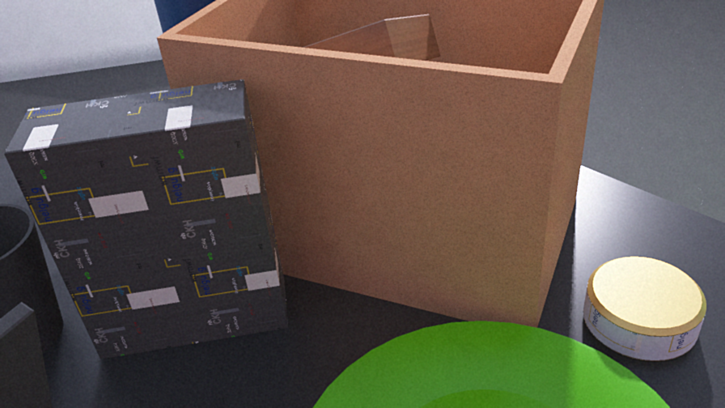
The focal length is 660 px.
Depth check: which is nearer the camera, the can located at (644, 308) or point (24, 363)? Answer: Point (24, 363).
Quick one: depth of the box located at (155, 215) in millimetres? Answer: 467 mm.
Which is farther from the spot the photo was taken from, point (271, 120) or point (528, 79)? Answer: Point (271, 120).
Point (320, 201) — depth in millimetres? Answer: 532 mm.
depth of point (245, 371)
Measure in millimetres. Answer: 518 mm.
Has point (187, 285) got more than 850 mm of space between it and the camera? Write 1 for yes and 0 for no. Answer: 0
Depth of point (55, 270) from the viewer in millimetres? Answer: 635 mm.
